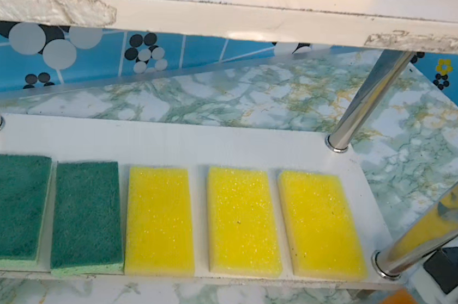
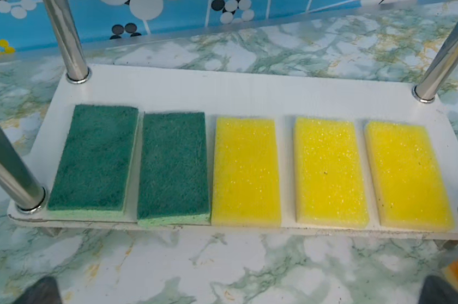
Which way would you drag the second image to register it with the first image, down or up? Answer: down
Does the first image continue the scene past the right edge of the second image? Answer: yes
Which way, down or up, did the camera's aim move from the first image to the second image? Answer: down
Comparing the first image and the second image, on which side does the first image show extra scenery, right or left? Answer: right
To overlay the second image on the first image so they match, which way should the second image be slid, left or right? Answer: left
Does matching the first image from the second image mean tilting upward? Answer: yes
